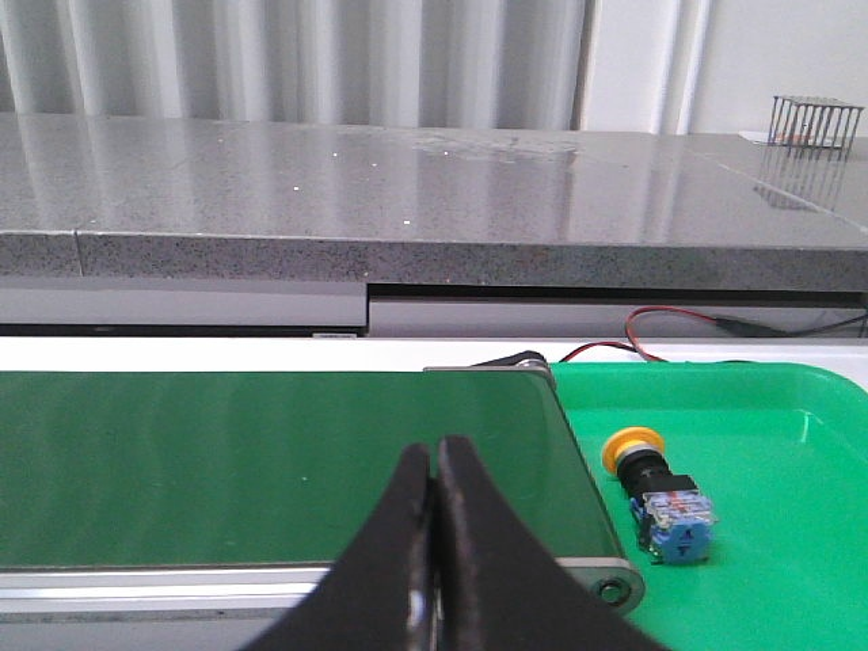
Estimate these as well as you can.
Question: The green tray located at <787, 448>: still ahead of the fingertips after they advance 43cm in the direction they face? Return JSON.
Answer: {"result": false}

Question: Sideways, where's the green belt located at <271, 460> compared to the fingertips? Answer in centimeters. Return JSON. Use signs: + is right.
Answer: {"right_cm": -7.8}

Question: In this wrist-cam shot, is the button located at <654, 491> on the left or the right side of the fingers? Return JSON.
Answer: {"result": "right"}

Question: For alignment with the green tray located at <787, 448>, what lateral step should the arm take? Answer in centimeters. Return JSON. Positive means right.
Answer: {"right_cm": 23.1}

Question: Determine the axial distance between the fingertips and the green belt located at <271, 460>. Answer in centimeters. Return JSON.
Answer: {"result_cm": 17.1}

